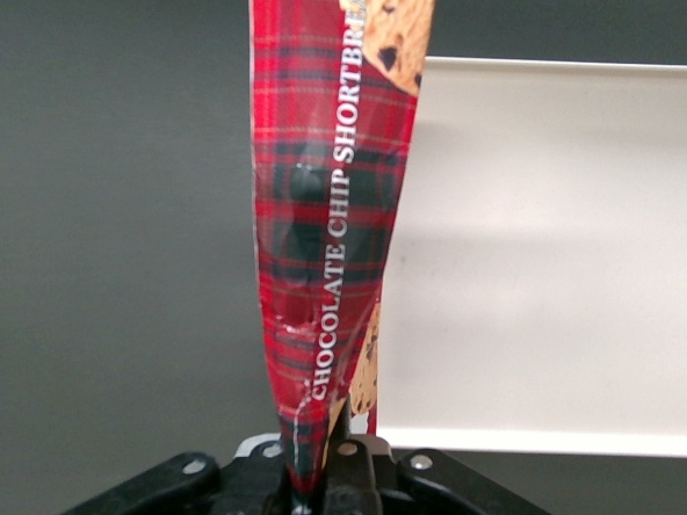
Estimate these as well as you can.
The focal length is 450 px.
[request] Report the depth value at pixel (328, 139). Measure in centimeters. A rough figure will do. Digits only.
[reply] 8
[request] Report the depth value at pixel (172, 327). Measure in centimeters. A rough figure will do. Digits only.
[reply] 33
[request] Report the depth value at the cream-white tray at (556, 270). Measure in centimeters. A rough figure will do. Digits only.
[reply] 31
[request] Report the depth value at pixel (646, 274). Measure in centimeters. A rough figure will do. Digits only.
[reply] 31
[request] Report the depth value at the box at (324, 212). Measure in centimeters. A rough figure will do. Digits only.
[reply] 8
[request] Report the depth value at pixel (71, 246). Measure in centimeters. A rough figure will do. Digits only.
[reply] 32
